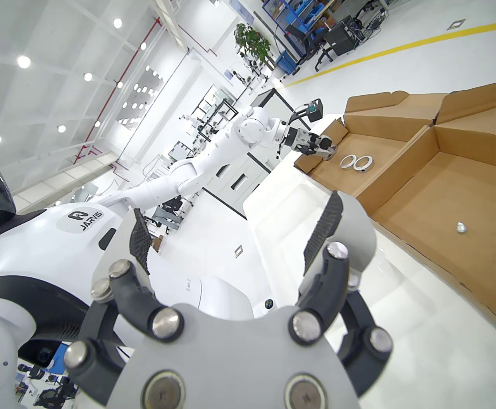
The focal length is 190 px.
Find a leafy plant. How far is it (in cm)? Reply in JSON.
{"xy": [252, 44], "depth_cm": 359.2}
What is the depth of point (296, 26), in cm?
364.4
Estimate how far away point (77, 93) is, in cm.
417.1
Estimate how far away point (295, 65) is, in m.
4.138
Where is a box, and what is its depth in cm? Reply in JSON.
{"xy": [436, 181], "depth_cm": 33.0}
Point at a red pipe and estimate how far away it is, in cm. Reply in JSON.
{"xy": [157, 20], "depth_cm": 476.0}
